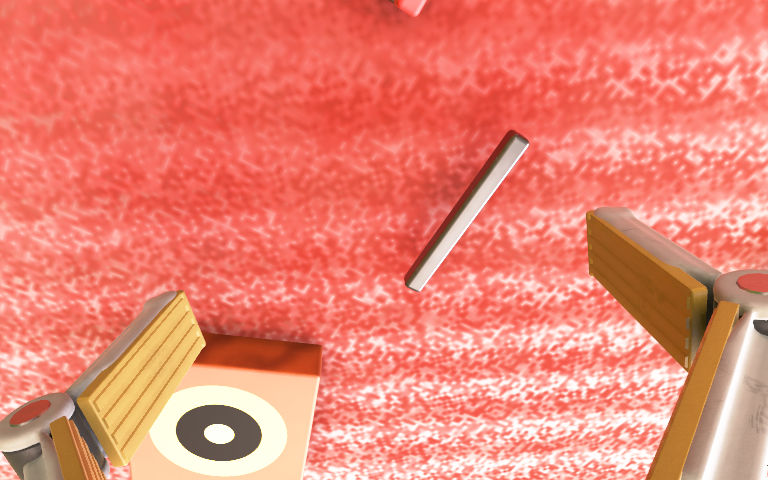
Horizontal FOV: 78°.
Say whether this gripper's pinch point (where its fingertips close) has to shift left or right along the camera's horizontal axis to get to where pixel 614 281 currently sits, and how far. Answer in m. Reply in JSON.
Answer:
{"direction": "right", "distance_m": 0.073}

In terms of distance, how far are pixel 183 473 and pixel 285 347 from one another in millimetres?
91

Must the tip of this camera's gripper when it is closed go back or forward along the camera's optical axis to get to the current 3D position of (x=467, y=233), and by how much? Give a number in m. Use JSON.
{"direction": "forward", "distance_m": 0.041}

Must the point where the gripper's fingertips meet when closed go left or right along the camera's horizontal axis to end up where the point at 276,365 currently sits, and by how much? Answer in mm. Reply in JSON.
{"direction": "left", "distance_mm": 51}

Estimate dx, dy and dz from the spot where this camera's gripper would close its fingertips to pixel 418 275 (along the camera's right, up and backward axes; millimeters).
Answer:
(14, 0, -20)

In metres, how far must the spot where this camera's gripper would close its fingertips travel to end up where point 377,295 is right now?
0.06

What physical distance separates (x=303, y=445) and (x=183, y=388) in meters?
0.07

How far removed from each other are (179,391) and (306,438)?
0.219 ft

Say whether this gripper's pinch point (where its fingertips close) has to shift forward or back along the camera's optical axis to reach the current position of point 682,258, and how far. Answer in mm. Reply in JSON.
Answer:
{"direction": "back", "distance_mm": 53}

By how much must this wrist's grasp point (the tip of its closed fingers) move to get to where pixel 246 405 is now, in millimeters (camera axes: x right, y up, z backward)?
(-66, -65, -55)

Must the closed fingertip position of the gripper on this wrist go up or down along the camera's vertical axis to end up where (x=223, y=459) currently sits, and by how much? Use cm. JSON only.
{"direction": "down", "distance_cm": 9.9}

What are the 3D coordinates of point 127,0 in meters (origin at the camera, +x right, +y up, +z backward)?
(-0.087, 0.082, -0.161)

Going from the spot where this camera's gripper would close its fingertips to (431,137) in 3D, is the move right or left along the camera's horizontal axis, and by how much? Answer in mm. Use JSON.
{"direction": "right", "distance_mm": 19}

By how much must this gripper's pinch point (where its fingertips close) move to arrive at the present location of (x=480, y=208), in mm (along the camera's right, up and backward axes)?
(36, 27, -7)

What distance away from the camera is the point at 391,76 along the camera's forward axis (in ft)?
0.58

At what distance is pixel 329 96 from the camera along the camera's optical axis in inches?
7.09

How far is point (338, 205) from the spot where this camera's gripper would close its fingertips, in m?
0.05

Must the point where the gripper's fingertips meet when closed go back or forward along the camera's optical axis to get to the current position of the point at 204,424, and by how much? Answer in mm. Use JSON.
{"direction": "forward", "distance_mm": 60}

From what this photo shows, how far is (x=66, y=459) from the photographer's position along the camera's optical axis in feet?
0.33

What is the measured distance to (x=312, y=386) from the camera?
0.732ft
